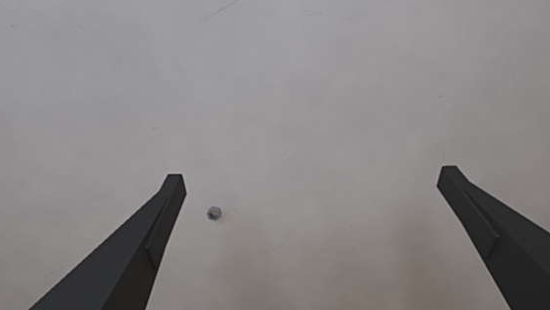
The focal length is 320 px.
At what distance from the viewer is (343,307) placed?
0.305 metres

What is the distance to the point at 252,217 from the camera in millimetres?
249

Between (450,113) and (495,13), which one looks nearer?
(495,13)

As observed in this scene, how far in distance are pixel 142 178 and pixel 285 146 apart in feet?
0.345

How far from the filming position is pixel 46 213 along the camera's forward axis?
0.813 ft

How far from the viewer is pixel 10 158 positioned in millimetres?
224

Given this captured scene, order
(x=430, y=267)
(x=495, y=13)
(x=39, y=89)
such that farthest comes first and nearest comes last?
(x=430, y=267), (x=39, y=89), (x=495, y=13)

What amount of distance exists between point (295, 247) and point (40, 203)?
0.643 ft

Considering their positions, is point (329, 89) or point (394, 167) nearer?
point (329, 89)

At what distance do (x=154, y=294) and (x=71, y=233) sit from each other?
9.1cm

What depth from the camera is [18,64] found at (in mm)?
192

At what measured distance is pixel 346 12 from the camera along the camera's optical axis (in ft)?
0.577

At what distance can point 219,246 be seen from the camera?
265 mm

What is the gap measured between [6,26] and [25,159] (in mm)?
88

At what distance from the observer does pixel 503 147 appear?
0.217 m

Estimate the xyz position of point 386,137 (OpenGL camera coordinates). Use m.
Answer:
(0.077, 0.012, -0.214)

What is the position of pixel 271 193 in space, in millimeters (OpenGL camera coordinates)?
(-2, -28, -238)
